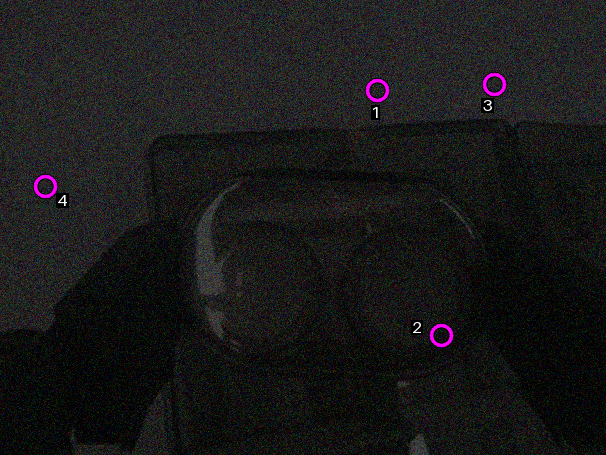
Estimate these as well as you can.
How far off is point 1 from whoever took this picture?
213 millimeters

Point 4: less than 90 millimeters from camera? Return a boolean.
False

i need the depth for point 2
85 millimeters

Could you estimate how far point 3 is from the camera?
229 millimeters

